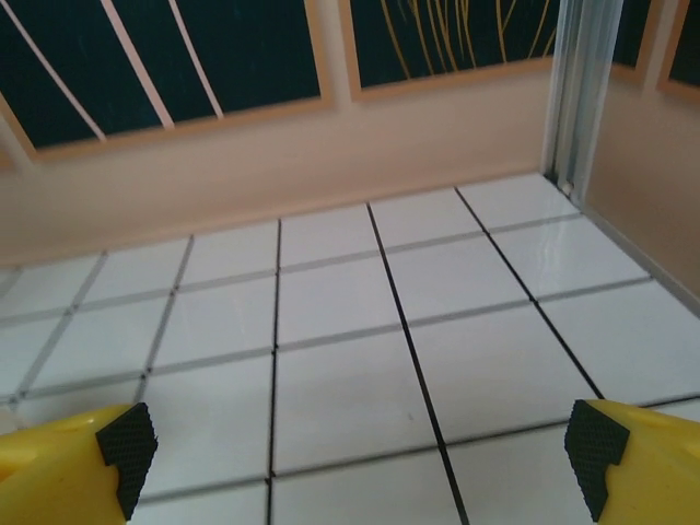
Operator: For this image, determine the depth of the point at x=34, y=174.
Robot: The depth is 46.6 cm.
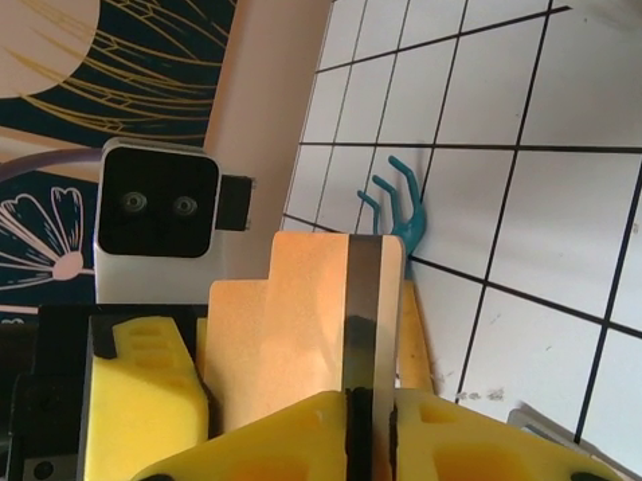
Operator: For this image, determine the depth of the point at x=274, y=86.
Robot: The depth is 77.5 cm.
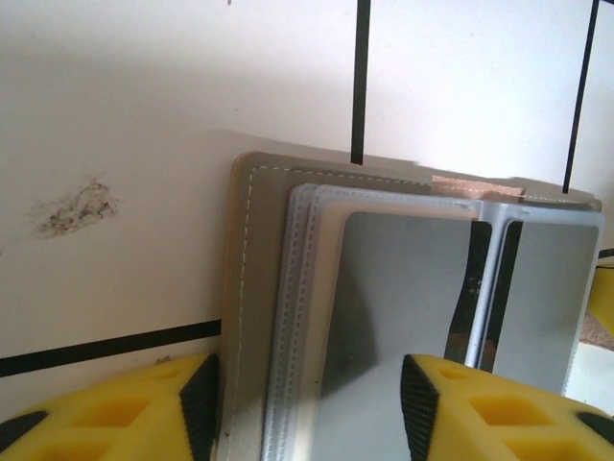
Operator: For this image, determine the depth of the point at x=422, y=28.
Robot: The depth is 10.2 cm.
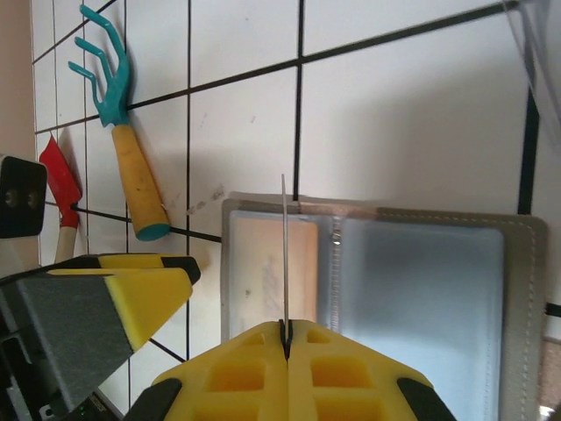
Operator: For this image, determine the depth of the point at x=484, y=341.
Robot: The depth is 11.6 cm.
